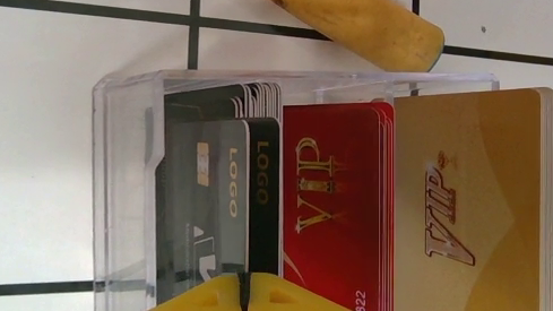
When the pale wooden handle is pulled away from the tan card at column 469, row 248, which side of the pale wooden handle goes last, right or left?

right

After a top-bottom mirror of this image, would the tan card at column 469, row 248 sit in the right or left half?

right

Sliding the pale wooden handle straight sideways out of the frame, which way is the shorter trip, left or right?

right

